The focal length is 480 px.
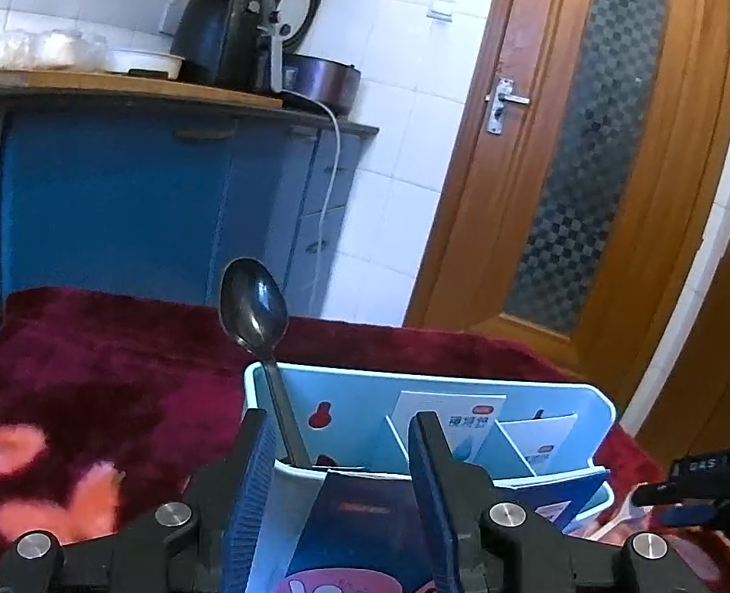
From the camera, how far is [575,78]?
1.240 metres

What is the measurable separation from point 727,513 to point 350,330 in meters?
0.401

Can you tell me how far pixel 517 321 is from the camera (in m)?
1.508

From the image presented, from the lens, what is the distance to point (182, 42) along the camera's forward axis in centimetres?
96.8

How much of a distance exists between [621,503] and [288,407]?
0.318 meters

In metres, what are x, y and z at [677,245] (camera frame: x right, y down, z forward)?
(0.994, -0.163, 1.281)

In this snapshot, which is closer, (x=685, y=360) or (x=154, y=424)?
(x=154, y=424)

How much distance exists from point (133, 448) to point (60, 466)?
49 millimetres

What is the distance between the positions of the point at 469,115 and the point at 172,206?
998mm

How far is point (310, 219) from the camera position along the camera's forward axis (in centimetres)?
129.1

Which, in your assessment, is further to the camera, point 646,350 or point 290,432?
point 646,350

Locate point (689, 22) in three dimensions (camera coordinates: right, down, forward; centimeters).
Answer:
(103.4, -86.0, 106.1)

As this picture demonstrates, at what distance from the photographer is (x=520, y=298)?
1.488 meters

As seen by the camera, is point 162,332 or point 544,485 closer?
point 544,485

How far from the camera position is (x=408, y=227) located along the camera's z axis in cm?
154.0

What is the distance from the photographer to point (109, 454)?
24.2cm

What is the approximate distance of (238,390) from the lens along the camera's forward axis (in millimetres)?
343

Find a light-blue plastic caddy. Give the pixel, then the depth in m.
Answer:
(550, 397), 0.238 m
